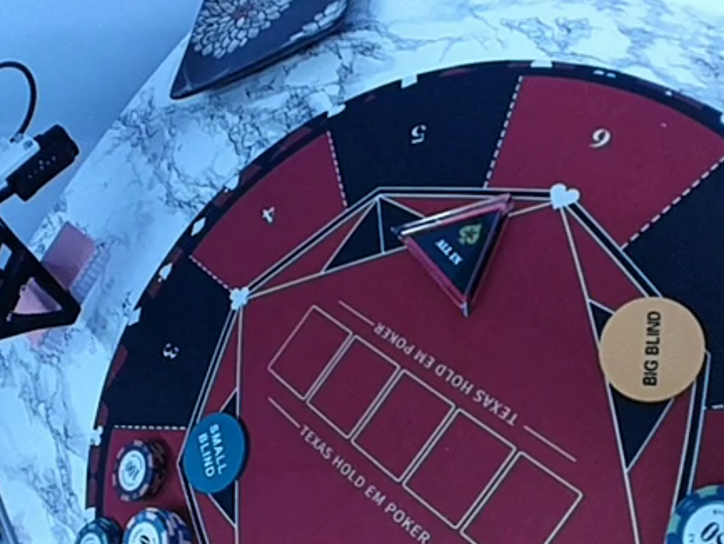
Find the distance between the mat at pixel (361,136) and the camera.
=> 38.6 cm
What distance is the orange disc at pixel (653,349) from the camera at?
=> 23.0 cm
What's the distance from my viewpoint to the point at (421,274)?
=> 31.1 cm
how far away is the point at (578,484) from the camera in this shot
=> 22.2 cm
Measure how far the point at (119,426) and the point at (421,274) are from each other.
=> 23.8 cm
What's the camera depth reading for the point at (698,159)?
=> 26.2 cm
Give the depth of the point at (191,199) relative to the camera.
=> 45.4 cm
